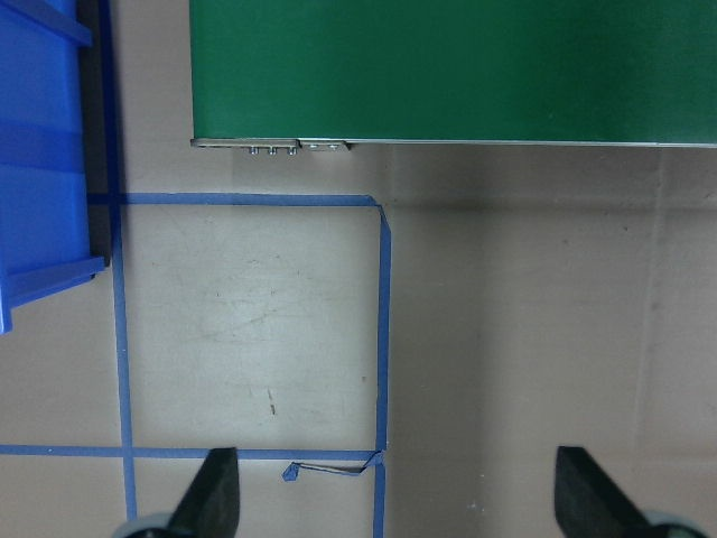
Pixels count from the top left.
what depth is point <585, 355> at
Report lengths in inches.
18.8 in.
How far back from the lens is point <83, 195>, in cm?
44.4 cm.
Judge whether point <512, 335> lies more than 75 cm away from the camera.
No.
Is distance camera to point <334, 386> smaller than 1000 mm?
Yes.
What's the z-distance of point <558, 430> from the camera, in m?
0.488 m.
